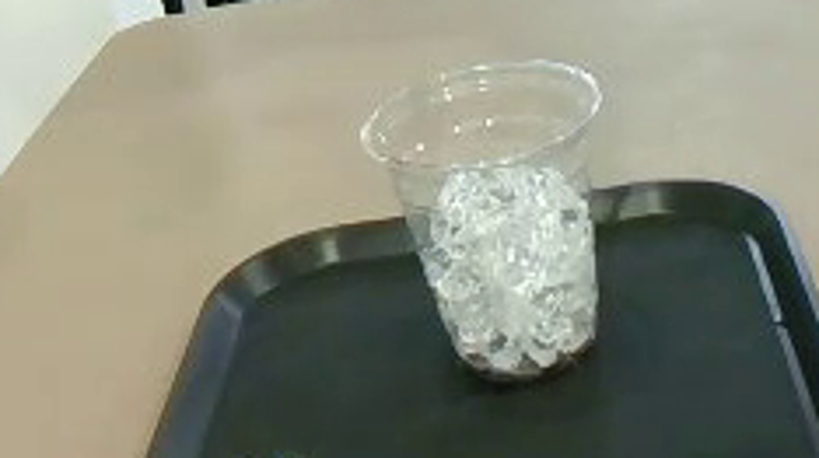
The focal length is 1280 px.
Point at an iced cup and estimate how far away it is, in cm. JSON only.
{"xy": [481, 145], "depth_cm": 47.1}
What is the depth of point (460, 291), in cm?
45.0
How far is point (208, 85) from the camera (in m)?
0.85
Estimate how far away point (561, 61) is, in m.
0.77
